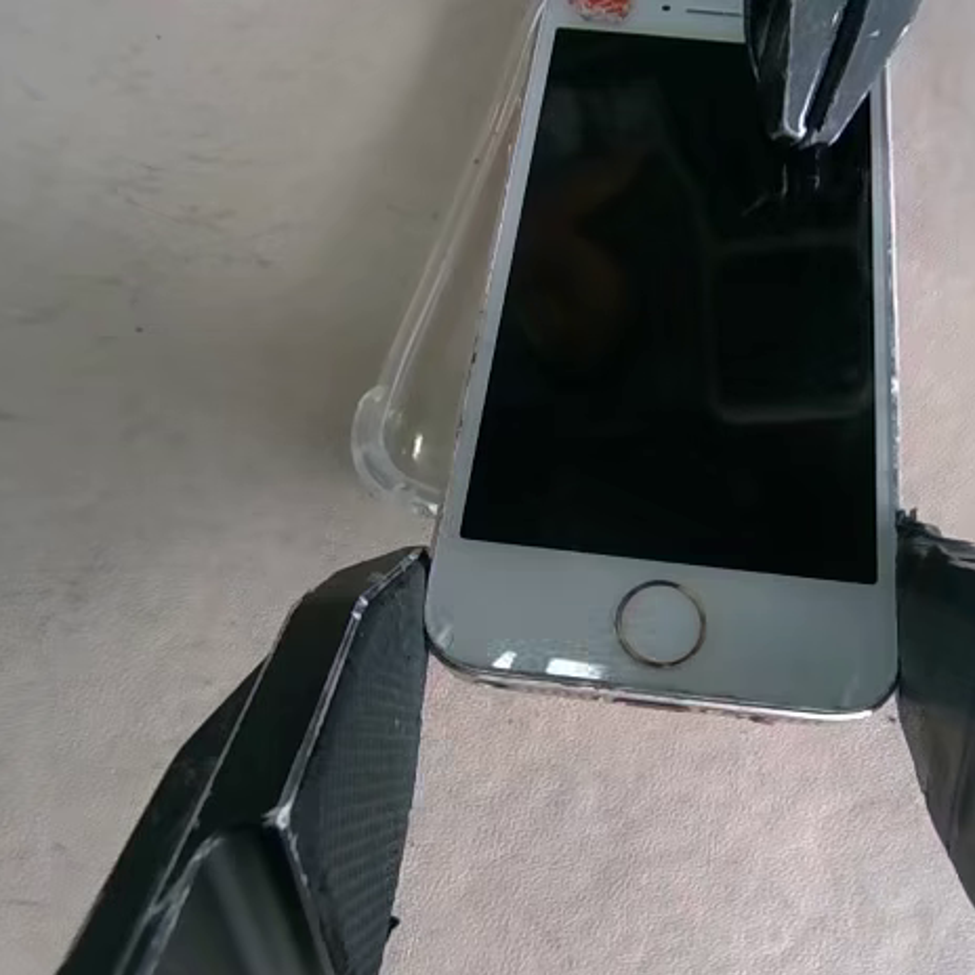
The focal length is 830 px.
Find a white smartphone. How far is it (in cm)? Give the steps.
Pixel: (669, 513)
Opposite edges: (482, 327), (891, 374)
Apparent size = √((891 − 482)² + (374 − 327)²) = 412 px
Physical size ≈ 5.3 cm
Distance = focal length × physical size / apparent size = 830 × 5.3 / 412 = 10.7 cm
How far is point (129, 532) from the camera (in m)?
0.118
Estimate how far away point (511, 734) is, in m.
0.115
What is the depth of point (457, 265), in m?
0.131
